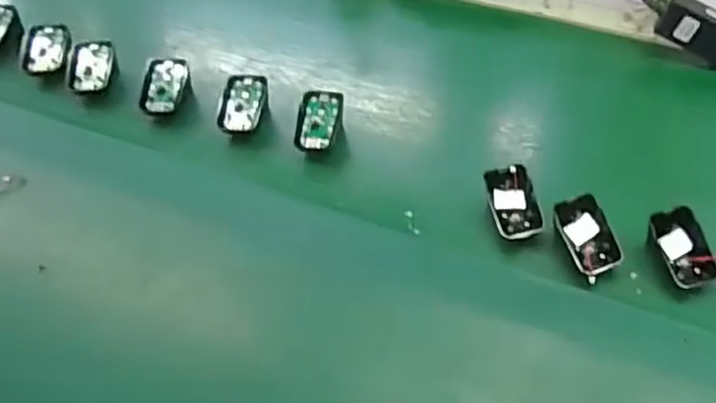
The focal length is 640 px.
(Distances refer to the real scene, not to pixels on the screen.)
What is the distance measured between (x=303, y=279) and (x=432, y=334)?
12.1 cm

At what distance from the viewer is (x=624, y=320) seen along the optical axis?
1.634 ft

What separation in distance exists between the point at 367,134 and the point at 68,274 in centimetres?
29.6

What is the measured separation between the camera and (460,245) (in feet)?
1.921

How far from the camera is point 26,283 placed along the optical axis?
61.2 cm

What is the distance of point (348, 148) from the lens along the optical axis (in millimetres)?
692

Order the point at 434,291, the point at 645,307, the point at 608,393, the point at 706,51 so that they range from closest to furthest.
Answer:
the point at 608,393 → the point at 645,307 → the point at 434,291 → the point at 706,51

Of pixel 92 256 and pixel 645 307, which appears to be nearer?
pixel 645 307

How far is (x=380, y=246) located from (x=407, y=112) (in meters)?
0.191

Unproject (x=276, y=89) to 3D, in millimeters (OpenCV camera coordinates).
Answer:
(-87, -131, 762)

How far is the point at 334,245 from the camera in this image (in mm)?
598

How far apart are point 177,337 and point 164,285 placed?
1.99 inches

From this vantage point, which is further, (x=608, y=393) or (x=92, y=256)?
(x=92, y=256)

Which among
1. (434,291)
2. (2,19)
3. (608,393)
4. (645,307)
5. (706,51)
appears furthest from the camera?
(2,19)

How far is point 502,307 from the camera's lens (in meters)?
0.538

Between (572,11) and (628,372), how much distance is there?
0.523m

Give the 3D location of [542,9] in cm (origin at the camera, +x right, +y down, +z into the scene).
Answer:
(25.0, -25.9, 81.4)

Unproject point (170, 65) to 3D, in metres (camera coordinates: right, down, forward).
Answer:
(-0.201, -0.155, 0.766)

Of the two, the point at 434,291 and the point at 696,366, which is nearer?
the point at 696,366

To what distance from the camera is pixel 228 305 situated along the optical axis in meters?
0.562

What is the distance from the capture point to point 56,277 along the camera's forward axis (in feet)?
2.010

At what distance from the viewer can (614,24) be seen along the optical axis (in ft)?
2.550

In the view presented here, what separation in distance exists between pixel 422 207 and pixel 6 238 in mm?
369
